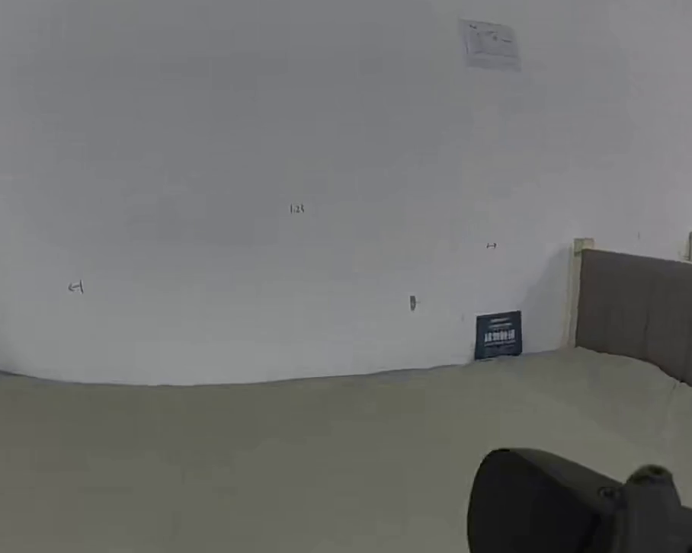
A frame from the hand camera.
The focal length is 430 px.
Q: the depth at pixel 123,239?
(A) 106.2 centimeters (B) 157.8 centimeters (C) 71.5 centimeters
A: A
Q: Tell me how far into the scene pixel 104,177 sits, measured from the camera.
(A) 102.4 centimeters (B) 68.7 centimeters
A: A
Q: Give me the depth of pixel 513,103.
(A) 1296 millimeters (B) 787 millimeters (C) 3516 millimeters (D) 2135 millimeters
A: A
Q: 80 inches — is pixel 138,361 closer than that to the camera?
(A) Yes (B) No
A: A
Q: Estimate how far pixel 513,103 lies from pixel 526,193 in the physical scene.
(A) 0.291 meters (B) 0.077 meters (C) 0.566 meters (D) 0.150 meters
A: A
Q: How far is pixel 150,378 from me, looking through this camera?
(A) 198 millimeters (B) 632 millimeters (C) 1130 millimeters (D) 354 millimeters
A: C
